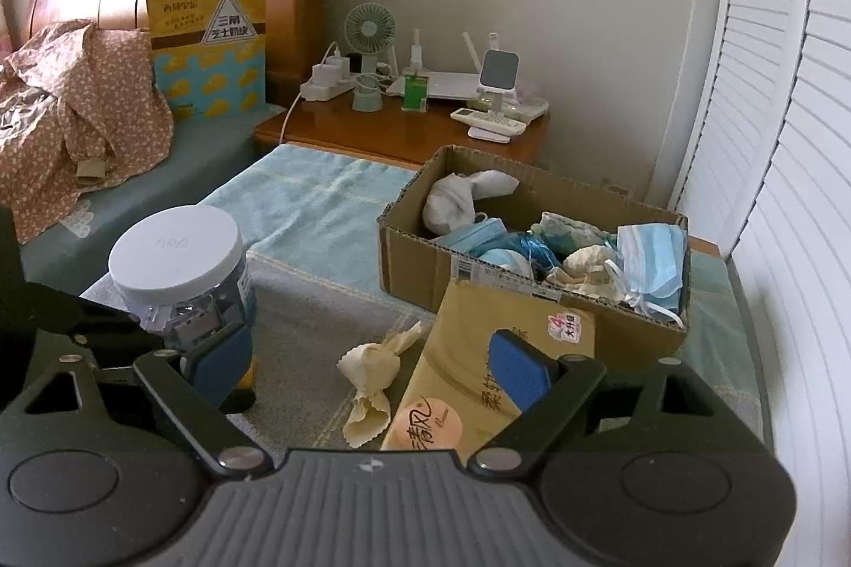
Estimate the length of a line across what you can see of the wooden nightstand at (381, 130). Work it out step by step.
Real size: about 46.6 cm
Edge pixels: (288, 123), (541, 143)
Apparent size = sqrt((541 - 288)^2 + (143 - 123)^2) = 254 px
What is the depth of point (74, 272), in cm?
53.9
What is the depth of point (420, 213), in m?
0.36
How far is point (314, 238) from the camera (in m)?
0.40
